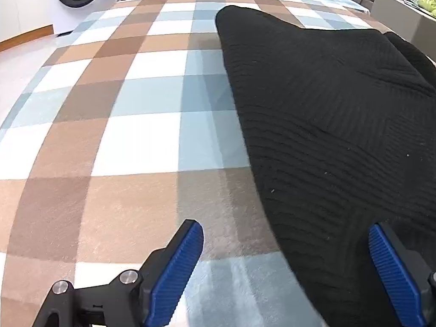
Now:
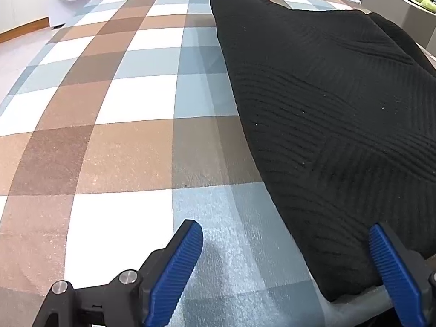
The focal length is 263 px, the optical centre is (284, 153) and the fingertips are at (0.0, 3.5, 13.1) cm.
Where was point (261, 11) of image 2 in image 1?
[271, 34]
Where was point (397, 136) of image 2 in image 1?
[423, 191]
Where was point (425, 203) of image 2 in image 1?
out of view
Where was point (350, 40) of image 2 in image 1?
[368, 66]
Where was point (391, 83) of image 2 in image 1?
[418, 122]
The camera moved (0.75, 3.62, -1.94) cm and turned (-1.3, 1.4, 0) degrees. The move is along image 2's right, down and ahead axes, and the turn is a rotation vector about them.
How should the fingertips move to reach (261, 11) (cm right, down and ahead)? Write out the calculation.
Same point in image 1: (271, 34)
Lens distortion: too large to triangulate
Estimated depth ~ 28.6 cm
Right of the camera ~ -2.8 cm
Down from the camera ~ -17.3 cm
From the fingertips = (right, down, depth) - fingertips = (-2.8, -17.3, 28.6) - (0.0, 3.5, 13.1) = (-2.8, -20.8, 15.5) cm
Is that point where the fingertips would close? no
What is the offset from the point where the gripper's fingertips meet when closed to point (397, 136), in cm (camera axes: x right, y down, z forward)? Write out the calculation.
Same point in image 1: (423, 191)
Lens distortion: too large to triangulate
Estimated depth ~ 18.9 cm
Right of the camera ~ 8.7 cm
Down from the camera ~ -1.3 cm
From the fingertips = (right, down, depth) - fingertips = (8.7, -1.3, 18.9) - (0.0, 3.5, 13.1) = (8.7, -4.8, 5.8) cm
Is that point where the fingertips would close? no
